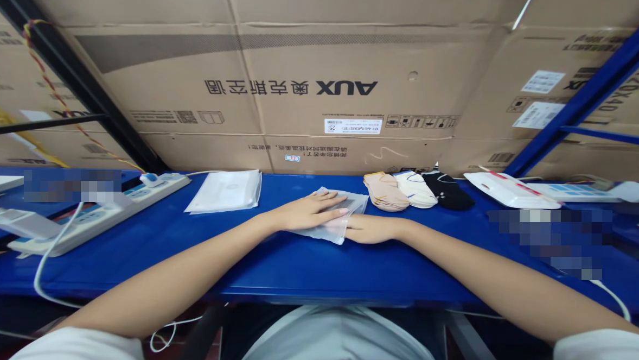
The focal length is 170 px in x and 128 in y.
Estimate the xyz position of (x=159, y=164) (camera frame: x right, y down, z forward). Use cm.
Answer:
(-53.2, -7.0, 61.2)

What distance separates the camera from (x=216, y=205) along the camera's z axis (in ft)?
1.436

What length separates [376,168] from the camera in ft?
1.787

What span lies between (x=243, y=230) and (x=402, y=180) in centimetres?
43.4

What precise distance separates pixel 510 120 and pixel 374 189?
0.421 meters

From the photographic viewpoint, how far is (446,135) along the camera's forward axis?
44.0 cm

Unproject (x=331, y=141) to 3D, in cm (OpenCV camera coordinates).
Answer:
(3.6, -14.1, 47.9)

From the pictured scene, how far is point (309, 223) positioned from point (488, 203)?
17.35 inches

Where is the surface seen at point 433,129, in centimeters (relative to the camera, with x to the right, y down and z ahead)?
(29.5, -17.3, 42.6)

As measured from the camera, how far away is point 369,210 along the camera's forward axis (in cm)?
41.4

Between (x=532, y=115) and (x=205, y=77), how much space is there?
2.592ft

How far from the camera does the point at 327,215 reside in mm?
319

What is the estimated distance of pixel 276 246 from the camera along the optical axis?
344 mm

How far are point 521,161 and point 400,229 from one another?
0.553 metres

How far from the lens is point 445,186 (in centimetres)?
47.8

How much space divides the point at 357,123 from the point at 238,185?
39.0 cm

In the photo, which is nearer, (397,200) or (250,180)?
(397,200)

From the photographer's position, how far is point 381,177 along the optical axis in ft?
1.646

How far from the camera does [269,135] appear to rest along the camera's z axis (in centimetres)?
48.8
